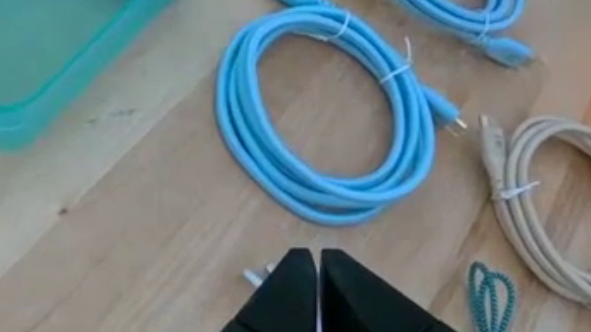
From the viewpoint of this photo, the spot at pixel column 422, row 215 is 35 centimetres away.
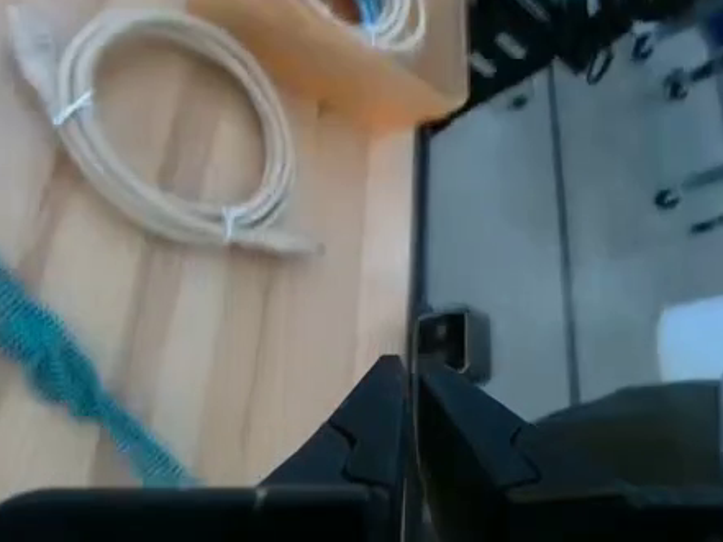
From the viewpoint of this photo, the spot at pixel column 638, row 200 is 273 centimetres away.
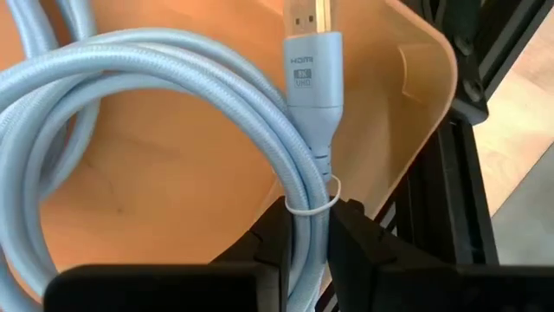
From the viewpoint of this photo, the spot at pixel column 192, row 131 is 14 centimetres away.
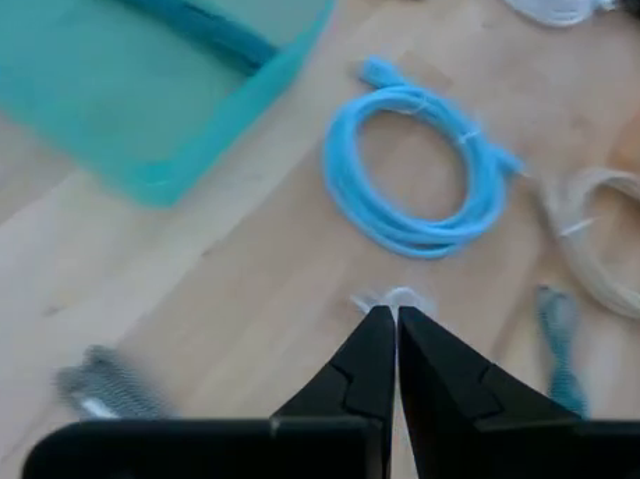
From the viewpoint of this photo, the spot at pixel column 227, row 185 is 30 centimetres away.
